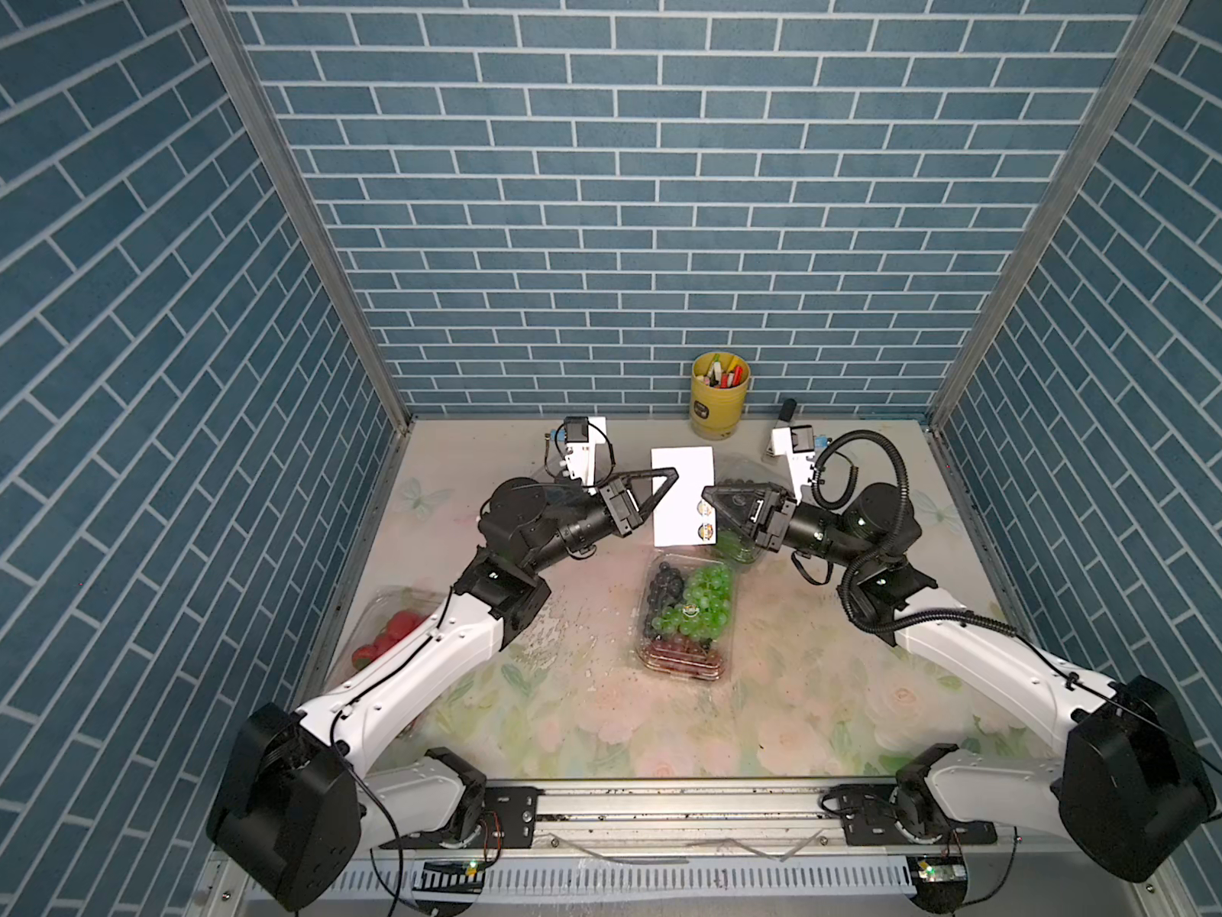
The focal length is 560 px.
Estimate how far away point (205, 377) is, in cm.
71.7
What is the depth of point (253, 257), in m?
0.809
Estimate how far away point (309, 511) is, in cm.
93.7
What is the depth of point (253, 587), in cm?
80.2
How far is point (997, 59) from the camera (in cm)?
76.5
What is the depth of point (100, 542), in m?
0.577
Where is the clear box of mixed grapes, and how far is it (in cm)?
(688, 602), 87.2 cm
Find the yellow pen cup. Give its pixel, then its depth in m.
(719, 387), 1.094 m
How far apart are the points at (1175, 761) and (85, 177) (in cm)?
109.7
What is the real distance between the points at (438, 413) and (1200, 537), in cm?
130.1
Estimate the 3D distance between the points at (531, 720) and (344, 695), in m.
0.437
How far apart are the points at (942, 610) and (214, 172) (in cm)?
103.0
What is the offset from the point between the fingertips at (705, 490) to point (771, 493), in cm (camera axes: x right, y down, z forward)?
7.4, 0.2, -3.1
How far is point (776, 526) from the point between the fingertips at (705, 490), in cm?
10.1
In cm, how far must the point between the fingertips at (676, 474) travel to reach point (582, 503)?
12.1
